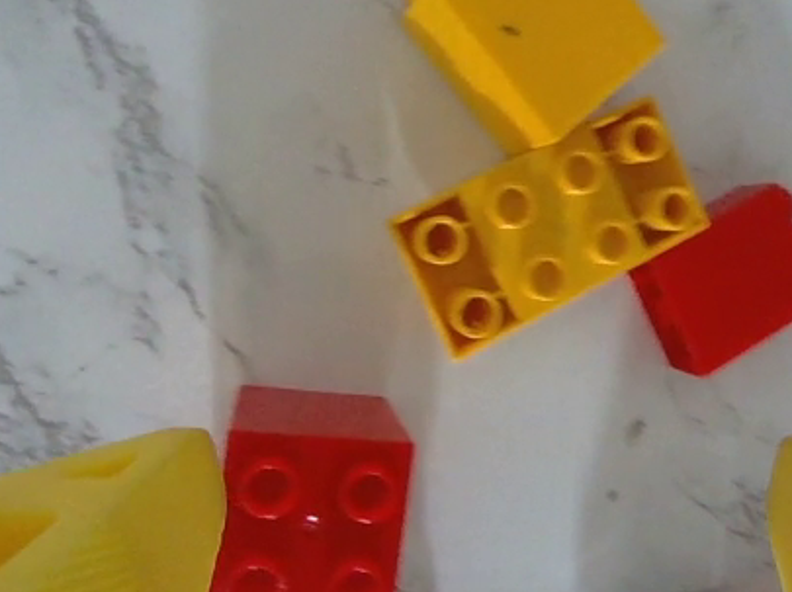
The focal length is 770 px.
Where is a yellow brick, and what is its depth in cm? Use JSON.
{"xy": [536, 32], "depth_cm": 14.4}
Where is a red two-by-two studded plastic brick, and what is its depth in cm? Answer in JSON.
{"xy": [736, 282], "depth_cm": 17.4}
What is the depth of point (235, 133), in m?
0.160
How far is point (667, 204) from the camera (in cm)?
16.6
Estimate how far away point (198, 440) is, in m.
0.089
